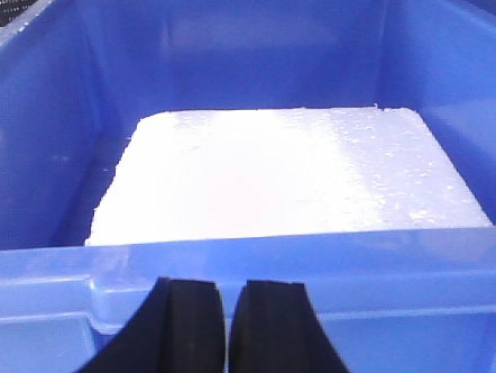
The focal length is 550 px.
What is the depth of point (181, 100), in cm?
61.1
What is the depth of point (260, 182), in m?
0.387
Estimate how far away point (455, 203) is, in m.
0.350
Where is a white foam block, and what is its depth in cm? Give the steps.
Position in the image: (287, 171)
Edge pixels: (112, 179), (451, 162)
Apparent size = √((451 - 112)² + (179 - 162)²) = 339 px
Actual size ≈ 24.1 cm
Distance = focal length · actual size / apparent size = 550 · 24.1 / 339 = 39.1 cm
